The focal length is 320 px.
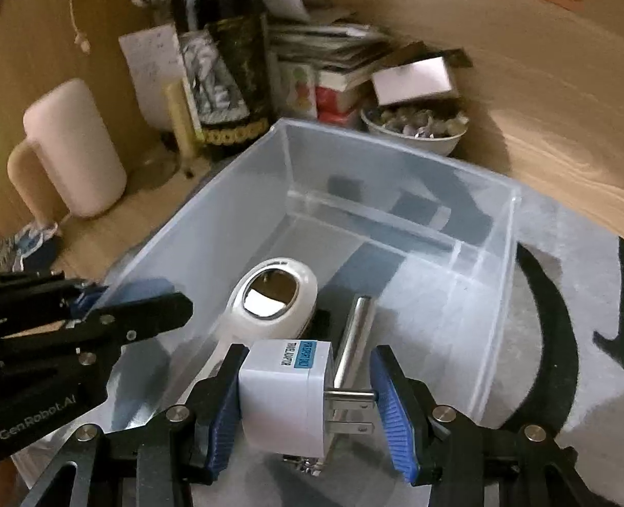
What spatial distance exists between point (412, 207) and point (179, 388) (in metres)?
0.188

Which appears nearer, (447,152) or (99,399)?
(99,399)

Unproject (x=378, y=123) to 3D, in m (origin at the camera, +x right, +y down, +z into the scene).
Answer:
(0.063, -0.124, 0.278)

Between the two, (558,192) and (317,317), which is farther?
(558,192)

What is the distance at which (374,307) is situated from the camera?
18.2 cm

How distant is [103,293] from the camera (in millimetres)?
128

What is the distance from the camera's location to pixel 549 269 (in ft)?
0.662

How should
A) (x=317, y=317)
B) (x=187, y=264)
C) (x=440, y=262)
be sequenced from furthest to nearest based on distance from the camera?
(x=440, y=262)
(x=317, y=317)
(x=187, y=264)

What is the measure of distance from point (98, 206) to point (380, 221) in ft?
0.975

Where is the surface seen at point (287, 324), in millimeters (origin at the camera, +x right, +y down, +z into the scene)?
(-12, 35, 152)

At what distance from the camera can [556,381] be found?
0.146m

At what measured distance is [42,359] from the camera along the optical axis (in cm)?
7.9

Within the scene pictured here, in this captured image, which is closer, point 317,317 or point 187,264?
point 187,264

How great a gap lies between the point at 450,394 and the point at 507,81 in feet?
0.991

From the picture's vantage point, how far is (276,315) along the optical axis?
0.152 m

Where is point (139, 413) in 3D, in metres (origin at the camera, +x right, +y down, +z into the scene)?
(-0.105, 0.095, 0.152)

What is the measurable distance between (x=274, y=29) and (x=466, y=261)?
268mm

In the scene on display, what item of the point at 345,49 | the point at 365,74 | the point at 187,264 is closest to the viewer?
the point at 187,264

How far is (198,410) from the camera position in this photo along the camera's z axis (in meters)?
0.075

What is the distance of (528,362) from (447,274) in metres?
0.084

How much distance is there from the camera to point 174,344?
0.180m

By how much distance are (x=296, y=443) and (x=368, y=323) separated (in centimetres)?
9.3

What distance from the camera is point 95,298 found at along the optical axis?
0.125 metres
